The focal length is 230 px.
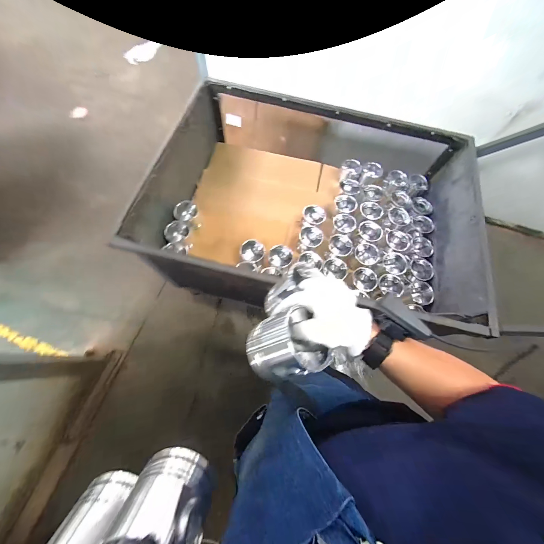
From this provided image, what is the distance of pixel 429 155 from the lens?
3.370 ft

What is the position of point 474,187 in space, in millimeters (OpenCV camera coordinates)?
(705, -295, 812)

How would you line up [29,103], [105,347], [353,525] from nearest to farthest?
[353,525] < [105,347] < [29,103]

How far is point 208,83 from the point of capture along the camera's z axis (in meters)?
0.91

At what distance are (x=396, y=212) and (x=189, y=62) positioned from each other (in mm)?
2273

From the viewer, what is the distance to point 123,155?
1.68 meters

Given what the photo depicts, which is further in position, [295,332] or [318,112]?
[318,112]

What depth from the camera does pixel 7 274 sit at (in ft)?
3.97

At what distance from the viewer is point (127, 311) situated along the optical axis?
124.8cm

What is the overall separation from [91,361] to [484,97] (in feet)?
7.57

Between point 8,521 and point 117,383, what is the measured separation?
1.809 feet

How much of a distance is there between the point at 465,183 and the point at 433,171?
0.23 meters

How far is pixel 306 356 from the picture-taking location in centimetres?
31.9

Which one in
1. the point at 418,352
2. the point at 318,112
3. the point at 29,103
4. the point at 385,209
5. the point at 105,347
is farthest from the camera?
the point at 29,103

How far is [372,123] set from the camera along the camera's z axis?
0.94 meters

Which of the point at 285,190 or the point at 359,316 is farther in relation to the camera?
the point at 285,190

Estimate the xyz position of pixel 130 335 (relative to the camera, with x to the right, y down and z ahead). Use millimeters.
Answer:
(-751, 340, 1240)

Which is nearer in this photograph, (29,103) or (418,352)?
(418,352)

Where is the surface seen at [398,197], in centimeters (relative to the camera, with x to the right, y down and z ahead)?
(57.5, -33.8, 105.8)

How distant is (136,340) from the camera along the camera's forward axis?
4.077 ft

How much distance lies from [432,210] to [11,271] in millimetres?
2090

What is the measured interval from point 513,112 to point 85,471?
2519mm

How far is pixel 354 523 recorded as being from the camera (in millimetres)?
152
